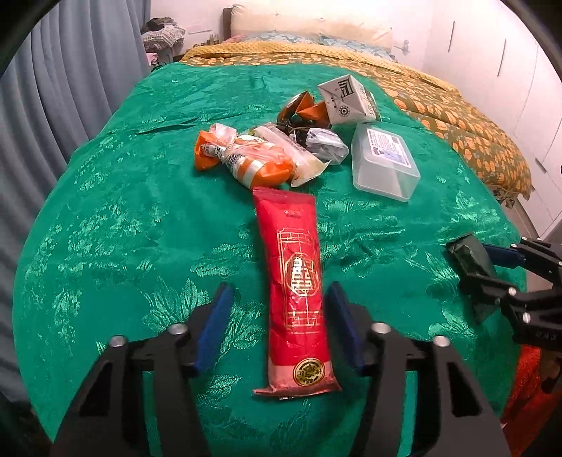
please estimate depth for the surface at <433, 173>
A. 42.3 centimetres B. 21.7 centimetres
B.

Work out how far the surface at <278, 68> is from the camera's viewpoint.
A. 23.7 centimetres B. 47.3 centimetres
B.

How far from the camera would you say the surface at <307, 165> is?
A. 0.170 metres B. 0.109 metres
A.

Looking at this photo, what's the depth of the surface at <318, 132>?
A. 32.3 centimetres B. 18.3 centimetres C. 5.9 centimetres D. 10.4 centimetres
B.

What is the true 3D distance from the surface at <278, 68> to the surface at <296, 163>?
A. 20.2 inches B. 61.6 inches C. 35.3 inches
A.

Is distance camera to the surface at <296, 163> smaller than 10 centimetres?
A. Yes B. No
B.

